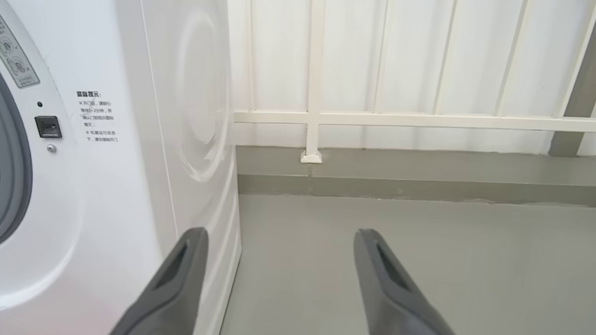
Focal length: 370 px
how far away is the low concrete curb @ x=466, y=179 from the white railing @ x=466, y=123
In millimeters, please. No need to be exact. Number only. 169
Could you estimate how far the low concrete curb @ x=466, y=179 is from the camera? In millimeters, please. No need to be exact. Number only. 1121
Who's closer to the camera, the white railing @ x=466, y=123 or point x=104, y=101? point x=104, y=101
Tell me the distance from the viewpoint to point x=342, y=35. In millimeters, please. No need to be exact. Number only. 1119
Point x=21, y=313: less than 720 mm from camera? yes
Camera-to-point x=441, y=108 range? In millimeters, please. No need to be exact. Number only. 1168
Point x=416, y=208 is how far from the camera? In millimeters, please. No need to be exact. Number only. 1081
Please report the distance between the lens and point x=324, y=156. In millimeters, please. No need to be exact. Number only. 1233
